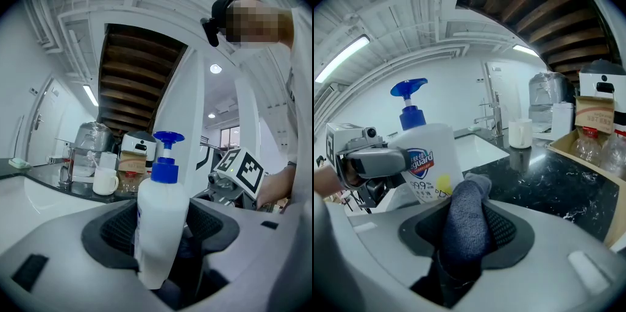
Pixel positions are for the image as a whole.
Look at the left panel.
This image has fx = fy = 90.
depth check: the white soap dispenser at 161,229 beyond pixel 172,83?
no
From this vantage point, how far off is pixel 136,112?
about 193.1 cm
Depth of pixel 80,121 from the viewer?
about 290.8 cm
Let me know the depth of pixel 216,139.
about 653.2 cm
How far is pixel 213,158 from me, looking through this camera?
about 111.6 cm
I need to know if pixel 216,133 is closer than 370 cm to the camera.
no
